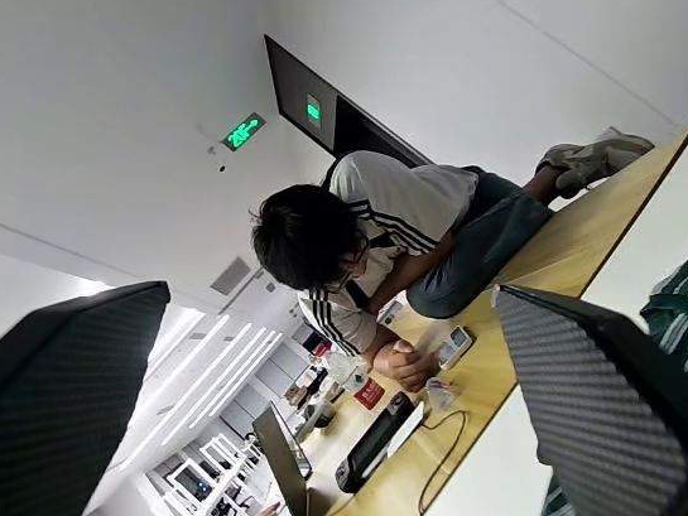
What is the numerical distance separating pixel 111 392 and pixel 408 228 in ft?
2.830

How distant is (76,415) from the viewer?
0.061 meters

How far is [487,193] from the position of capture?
110.5 centimetres

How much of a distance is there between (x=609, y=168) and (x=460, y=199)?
34.2cm

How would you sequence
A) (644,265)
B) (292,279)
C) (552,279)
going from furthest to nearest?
(292,279) → (552,279) → (644,265)

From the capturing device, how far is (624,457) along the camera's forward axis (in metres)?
0.053

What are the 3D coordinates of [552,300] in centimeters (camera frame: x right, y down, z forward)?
(3.8, 0.8, 7.0)

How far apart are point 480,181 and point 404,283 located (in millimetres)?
408

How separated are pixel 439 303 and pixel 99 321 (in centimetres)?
95.2

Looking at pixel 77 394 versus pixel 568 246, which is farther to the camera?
pixel 568 246

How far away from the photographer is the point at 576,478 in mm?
64

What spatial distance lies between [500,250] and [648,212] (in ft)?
1.435

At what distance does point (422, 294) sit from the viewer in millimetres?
992

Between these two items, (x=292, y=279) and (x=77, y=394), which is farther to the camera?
(x=292, y=279)

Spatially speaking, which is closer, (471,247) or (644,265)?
(644,265)

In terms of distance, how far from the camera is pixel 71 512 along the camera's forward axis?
0.194 feet

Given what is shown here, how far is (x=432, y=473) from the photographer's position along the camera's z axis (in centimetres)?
46.4

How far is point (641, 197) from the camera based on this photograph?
0.547 meters

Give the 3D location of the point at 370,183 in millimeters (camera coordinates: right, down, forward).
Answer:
(59, -166, 861)

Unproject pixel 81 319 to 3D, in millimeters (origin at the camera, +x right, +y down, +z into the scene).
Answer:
(-43, 10, 62)

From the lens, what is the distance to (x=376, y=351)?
103.8 centimetres

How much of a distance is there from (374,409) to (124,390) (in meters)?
0.942

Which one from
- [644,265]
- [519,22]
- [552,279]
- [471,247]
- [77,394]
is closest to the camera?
[77,394]
